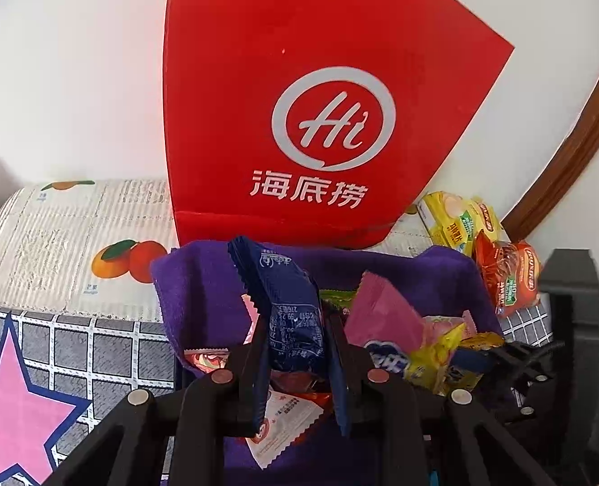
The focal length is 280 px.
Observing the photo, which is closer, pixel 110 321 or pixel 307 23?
pixel 307 23

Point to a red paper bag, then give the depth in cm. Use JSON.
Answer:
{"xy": [303, 89], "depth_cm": 14.9}

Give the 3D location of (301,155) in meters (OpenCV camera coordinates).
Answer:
(0.002, -0.063, 0.194)

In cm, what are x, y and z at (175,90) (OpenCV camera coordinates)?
(-7.3, -9.2, 13.6)

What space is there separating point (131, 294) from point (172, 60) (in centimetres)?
19.6

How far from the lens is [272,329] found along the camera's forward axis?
9.6cm

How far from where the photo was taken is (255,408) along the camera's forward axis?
0.069 m

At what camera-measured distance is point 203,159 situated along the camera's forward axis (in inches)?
7.27

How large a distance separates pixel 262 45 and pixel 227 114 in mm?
51

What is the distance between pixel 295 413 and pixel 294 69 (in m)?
0.179

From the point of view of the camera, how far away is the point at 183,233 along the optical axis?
0.805 ft

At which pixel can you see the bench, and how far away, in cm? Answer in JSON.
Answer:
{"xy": [91, 346], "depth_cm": 17.1}

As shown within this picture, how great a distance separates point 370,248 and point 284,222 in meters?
0.132

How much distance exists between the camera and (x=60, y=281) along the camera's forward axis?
0.195 m

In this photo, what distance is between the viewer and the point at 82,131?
0.748ft

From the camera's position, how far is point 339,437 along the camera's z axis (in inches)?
7.24

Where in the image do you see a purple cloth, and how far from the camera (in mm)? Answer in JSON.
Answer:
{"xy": [416, 274], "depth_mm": 288}

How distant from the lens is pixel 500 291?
0.288 meters

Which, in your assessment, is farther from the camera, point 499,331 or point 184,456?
point 499,331

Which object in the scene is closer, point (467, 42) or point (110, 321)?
point (467, 42)

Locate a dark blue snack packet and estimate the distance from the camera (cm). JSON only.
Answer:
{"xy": [292, 301], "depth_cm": 10.0}
